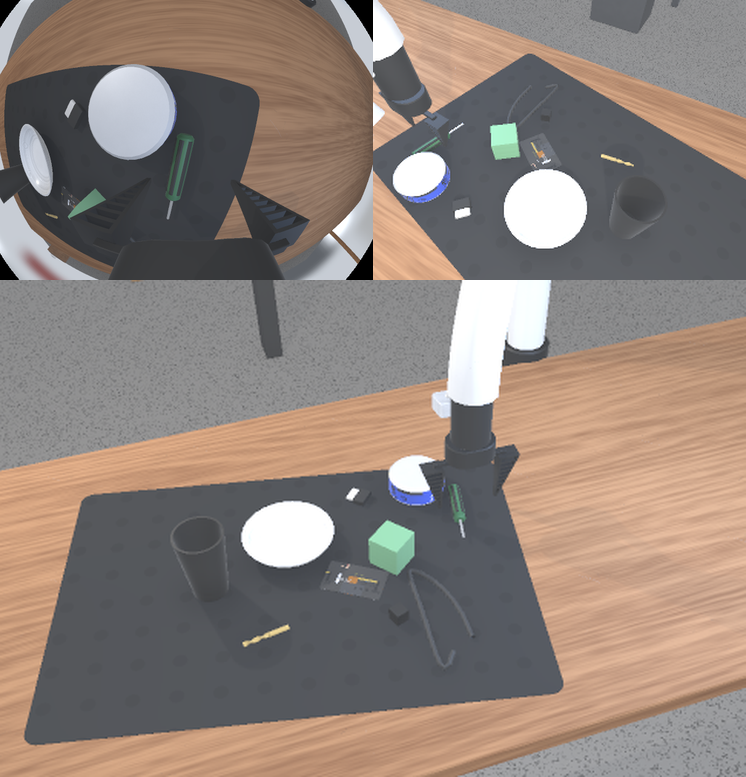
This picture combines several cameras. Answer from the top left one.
A straight line from the screwdriver seen at <179, 168> to the can seen at <132, 111> would be 6.7 centimeters long.
Measured from the camera, the farther of the can seen at <132, 111> and the bowl seen at <35, 159> is the bowl.
The photo places pixel <59, 67> at a depth of 11.5 centimeters.
Of the screwdriver seen at <179, 168> and pixel <146, 118>, the shallower in depth is pixel <146, 118>.
Of pixel <237, 65> and pixel <159, 210>, the one in front from the camera's view is pixel <237, 65>.
The photo places pixel <52, 192> at a depth of 15.4 centimeters.
The Euclidean distance from the bowl seen at <35, 159> to pixel <159, 210> measures 26.5 centimeters.
The distance from pixel <52, 192> to pixel <59, 67> is 23.2 centimeters.
